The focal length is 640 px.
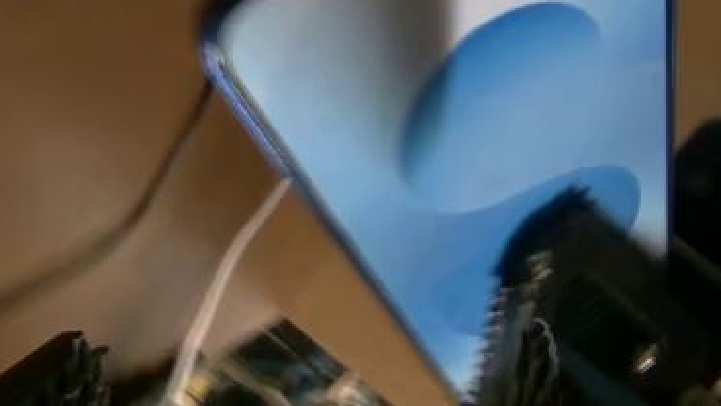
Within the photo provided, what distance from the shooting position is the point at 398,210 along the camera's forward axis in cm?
12.2

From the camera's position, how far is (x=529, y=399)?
0.328 feet

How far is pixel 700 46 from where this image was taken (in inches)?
32.09

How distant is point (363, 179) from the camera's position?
112mm

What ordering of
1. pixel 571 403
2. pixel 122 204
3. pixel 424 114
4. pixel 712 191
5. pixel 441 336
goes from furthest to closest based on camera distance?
pixel 122 204
pixel 712 191
pixel 441 336
pixel 424 114
pixel 571 403

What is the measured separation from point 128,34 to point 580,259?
0.252 meters

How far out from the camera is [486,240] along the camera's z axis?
0.142 metres

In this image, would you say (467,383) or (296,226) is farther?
(296,226)

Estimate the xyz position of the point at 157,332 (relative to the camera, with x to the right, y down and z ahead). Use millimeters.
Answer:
(-194, 123, 610)

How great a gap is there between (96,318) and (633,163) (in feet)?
1.424

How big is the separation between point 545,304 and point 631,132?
0.150ft

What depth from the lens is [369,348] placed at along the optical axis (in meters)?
1.020

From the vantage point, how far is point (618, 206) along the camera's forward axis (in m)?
0.158

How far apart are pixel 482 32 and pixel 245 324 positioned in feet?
2.638

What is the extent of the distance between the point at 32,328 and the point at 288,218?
0.360 meters

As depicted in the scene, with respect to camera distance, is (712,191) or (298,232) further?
(298,232)

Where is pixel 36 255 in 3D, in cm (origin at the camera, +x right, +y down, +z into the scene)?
(-19.0, 3.1, 36.4)

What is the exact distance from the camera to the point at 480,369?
0.174 metres

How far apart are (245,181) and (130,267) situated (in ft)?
0.440

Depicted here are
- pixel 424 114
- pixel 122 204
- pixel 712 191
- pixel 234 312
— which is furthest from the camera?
pixel 234 312

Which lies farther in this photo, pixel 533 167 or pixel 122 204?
pixel 122 204

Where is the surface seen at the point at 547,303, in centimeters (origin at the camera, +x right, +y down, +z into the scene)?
(4.5, 2.4, 15.9)

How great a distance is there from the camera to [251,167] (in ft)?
1.841
